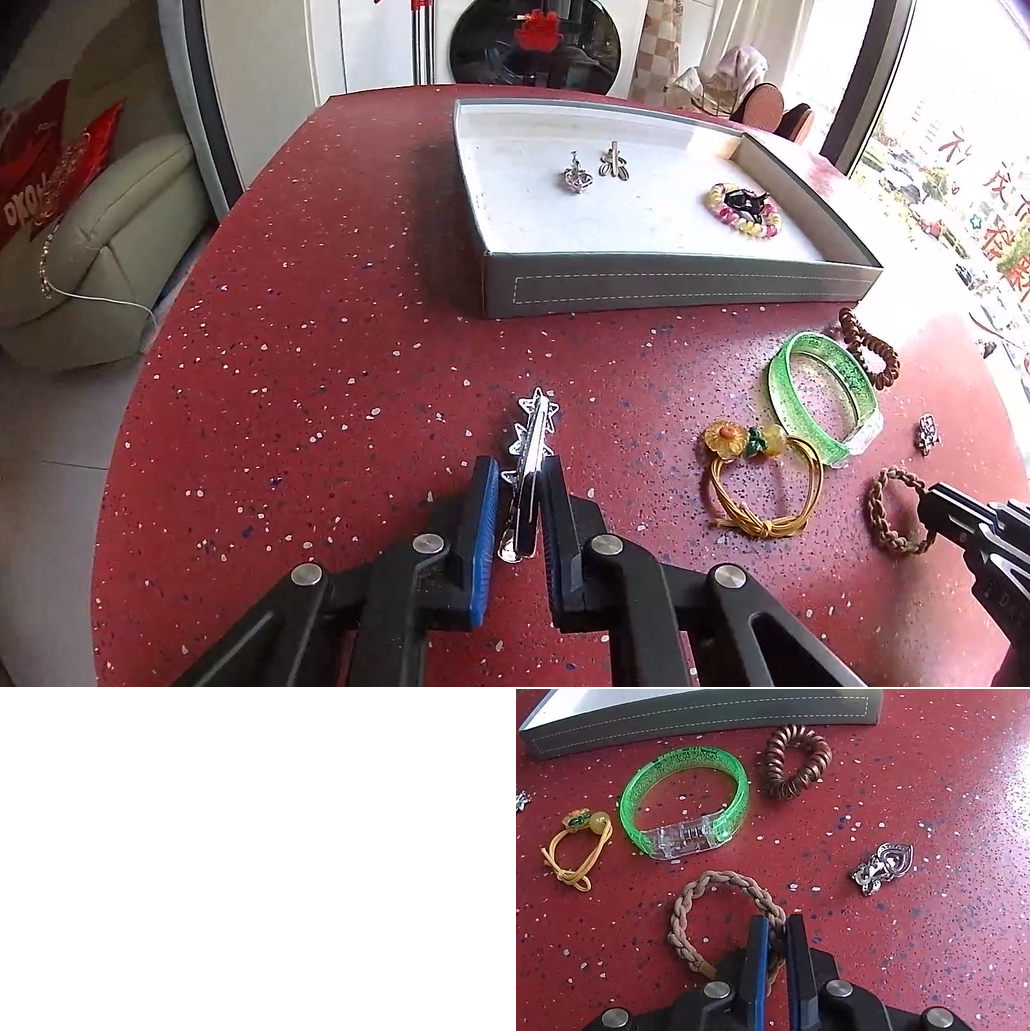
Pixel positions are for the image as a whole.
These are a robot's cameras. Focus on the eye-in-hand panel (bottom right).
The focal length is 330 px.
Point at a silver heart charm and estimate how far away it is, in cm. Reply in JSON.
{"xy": [883, 868], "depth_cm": 14.9}
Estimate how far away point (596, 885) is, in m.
0.162
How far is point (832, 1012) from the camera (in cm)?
6.8
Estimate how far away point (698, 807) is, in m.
0.186
